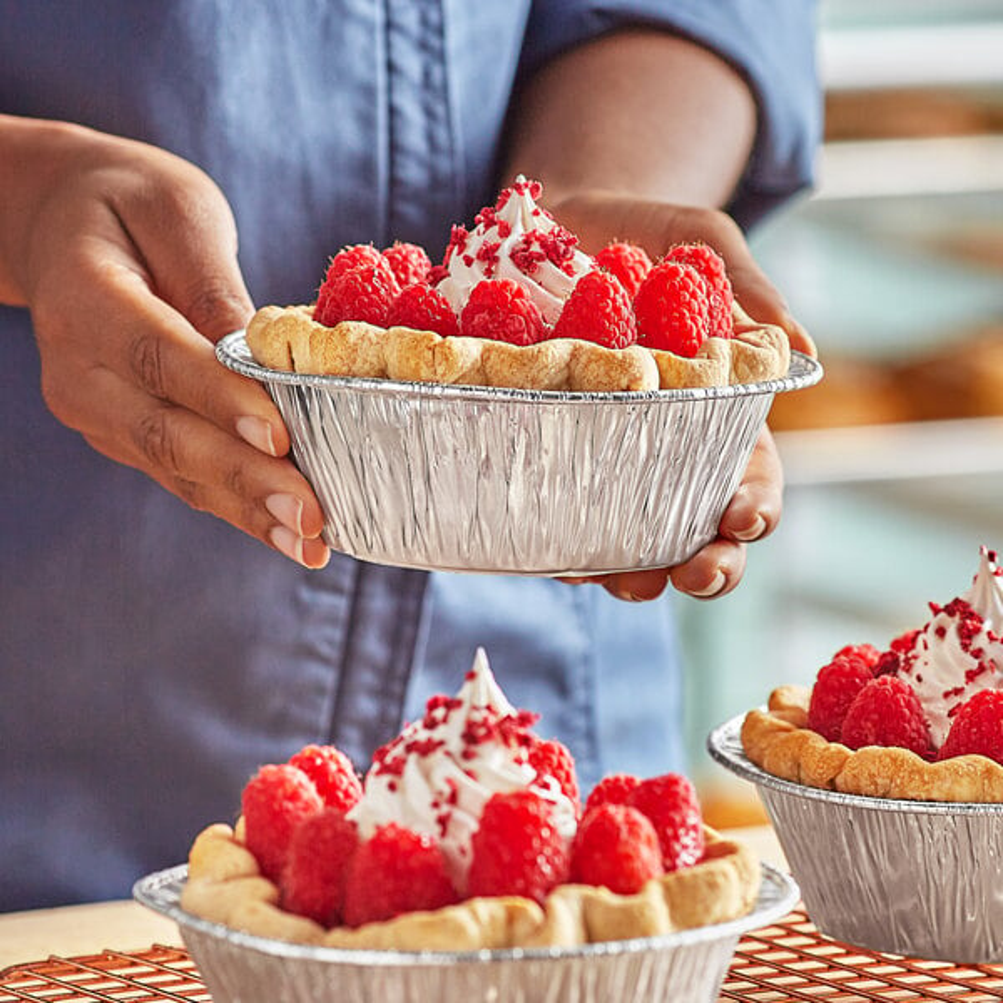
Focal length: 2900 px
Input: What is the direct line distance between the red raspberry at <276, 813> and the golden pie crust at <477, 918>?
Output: 63 millimetres
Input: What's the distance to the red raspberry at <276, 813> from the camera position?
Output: 576 millimetres
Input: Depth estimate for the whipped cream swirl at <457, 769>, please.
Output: 575 millimetres
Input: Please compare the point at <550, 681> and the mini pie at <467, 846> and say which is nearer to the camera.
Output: the mini pie at <467, 846>
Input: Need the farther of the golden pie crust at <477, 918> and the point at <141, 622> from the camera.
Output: the point at <141, 622>
